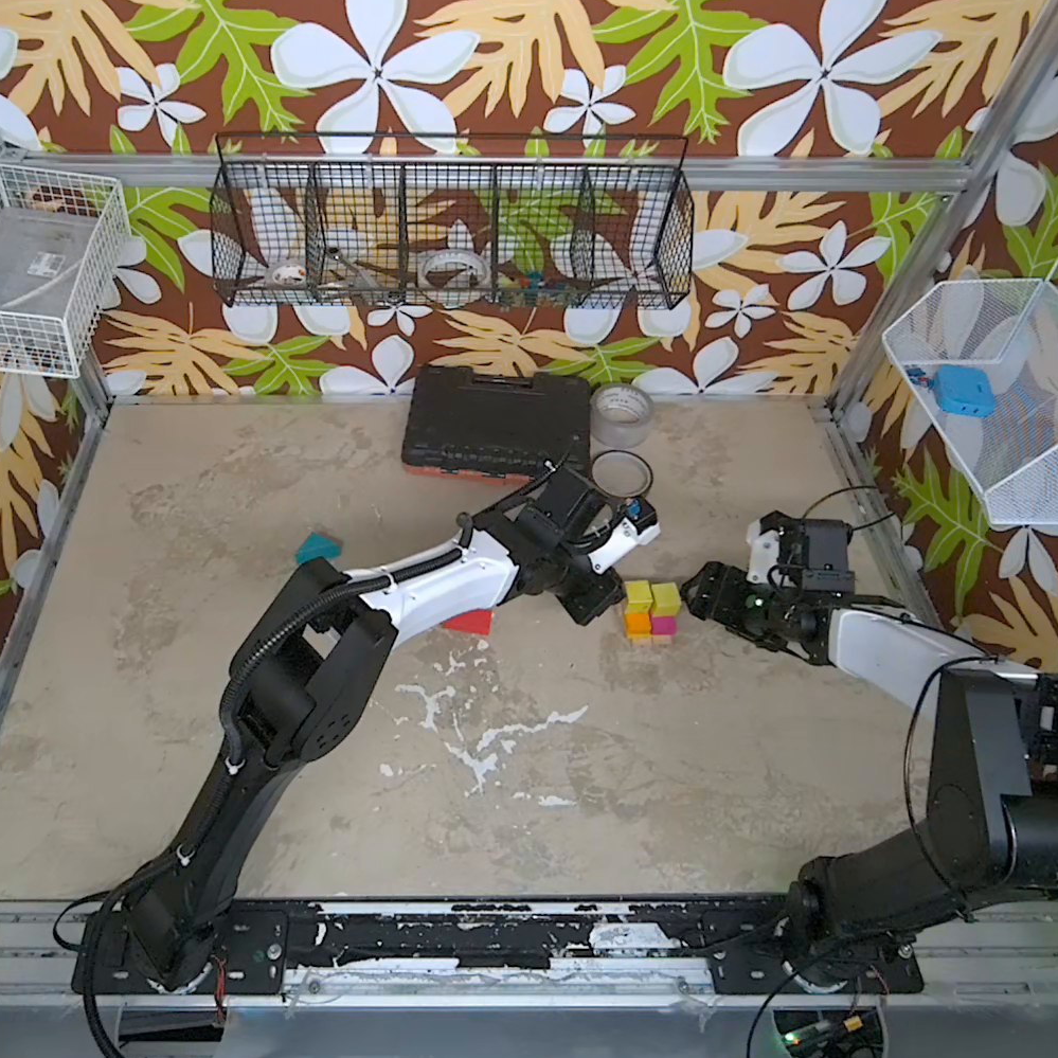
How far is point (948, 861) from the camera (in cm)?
48.5
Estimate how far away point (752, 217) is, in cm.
101.5
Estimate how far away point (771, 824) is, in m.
0.835
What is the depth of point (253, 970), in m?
0.744
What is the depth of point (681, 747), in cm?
89.6
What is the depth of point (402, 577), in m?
0.612
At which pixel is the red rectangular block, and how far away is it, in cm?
(479, 622), 98.6 cm
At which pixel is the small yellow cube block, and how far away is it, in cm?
(666, 603), 92.8 cm
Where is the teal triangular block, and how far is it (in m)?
(315, 545), 1.036 m
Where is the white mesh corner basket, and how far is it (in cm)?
(1056, 409), 82.9 cm
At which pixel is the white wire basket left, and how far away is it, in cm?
(15, 269), 87.4 cm
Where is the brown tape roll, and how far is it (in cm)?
(622, 472), 113.0 cm
